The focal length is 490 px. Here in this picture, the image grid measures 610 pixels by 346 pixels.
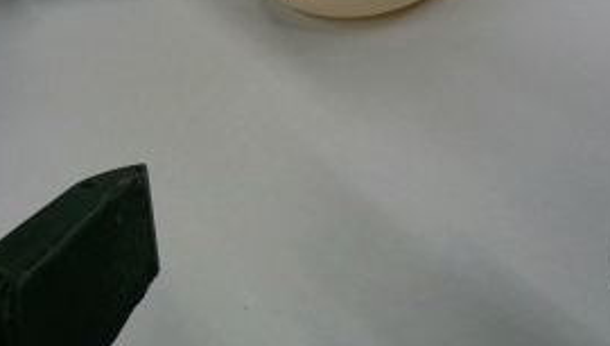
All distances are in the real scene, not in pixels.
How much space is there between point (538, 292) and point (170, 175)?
0.123m

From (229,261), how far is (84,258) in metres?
0.082

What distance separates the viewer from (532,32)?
0.579 feet

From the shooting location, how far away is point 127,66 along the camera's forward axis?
0.689ft

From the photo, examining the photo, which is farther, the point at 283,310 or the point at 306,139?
the point at 306,139

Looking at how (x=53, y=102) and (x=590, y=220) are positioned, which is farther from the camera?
(x=53, y=102)

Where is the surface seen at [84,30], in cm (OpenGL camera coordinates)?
(-10.1, 6.6, -22.9)

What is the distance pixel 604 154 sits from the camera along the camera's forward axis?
14.6 centimetres

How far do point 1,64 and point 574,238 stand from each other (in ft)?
0.794

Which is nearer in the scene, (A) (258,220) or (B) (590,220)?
(B) (590,220)

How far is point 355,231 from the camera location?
0.150 meters

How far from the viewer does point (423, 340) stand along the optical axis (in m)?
0.130

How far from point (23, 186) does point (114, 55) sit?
66 millimetres

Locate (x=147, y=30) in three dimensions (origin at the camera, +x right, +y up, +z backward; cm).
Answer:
(-6.9, 6.4, -22.0)

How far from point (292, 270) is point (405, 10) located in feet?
0.380

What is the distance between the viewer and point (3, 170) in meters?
0.192

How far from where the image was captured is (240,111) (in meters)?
0.184

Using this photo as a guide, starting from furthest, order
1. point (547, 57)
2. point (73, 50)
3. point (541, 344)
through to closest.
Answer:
point (73, 50) → point (547, 57) → point (541, 344)

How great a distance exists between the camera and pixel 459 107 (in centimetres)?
16.5

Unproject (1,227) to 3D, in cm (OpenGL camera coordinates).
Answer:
(-10.4, -1.8, -17.8)

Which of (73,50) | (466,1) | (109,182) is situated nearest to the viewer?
(109,182)

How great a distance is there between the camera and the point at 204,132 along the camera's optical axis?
18.3 cm

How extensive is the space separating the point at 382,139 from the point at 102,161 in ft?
0.336
